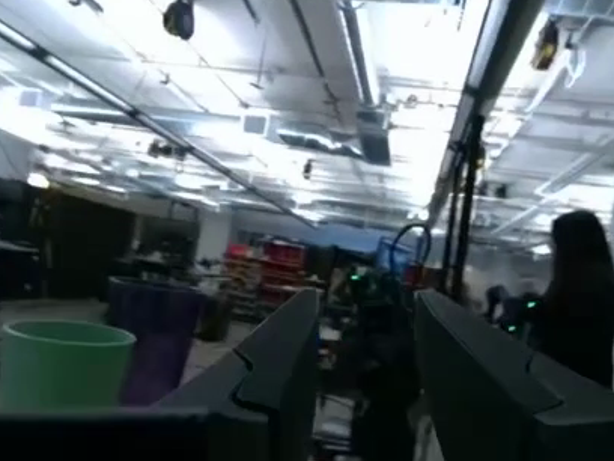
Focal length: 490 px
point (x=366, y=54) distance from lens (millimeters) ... 3592
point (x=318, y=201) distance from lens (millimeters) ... 5578
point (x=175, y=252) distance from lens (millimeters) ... 5385
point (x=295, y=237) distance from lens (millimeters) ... 5494
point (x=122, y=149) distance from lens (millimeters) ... 5688
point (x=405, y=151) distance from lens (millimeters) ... 5224
